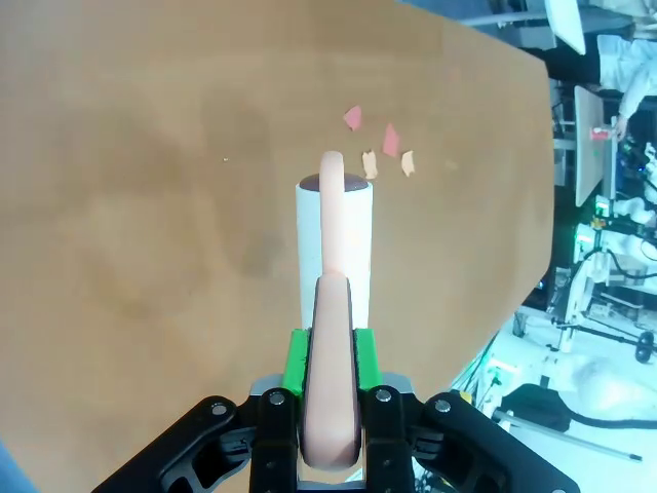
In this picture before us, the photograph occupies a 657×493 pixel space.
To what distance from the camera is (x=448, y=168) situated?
0.479 meters

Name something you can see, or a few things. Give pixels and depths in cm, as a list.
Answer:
- roll (334, 231): 16.1 cm
- scraps (391, 142): 38.9 cm

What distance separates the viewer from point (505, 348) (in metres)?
0.929

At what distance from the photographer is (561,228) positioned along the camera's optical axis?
1.681 m

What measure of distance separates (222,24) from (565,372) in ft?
3.408

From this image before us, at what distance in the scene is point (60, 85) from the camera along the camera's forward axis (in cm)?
17.5

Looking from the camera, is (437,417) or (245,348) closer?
(437,417)

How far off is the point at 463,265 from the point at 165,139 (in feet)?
1.514

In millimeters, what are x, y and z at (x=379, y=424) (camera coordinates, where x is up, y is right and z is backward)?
(-45, 14, -90)

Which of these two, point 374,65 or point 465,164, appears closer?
point 374,65

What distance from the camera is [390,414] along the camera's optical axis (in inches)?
3.69

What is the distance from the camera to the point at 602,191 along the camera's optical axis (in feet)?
7.501

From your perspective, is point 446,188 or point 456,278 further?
point 456,278

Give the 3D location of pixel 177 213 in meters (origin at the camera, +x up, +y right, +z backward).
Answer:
(0.028, -0.107, -0.248)

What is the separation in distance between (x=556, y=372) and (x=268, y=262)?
88.8 cm

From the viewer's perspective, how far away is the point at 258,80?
0.273m

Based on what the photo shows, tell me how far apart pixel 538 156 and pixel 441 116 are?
469 millimetres

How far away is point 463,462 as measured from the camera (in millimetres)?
86
